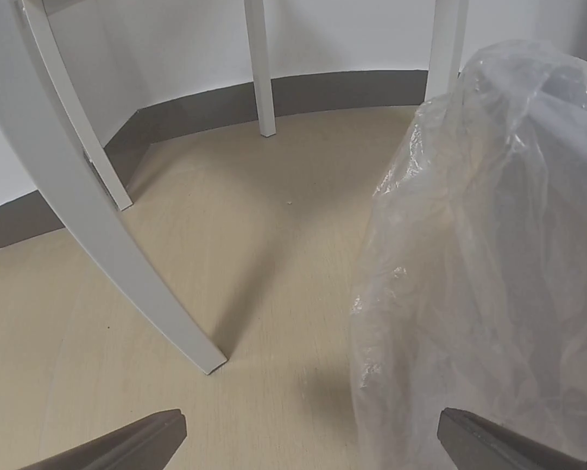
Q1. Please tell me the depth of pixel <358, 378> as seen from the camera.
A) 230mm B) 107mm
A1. A

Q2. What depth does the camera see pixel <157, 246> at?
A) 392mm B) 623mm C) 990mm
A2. A

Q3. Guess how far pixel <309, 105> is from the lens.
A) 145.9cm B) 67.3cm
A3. B

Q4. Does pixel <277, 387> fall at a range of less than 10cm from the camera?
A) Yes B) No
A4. B

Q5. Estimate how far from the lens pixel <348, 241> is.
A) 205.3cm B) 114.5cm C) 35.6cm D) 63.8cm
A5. C

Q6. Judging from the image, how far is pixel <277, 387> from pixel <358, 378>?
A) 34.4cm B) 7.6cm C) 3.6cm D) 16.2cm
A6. B

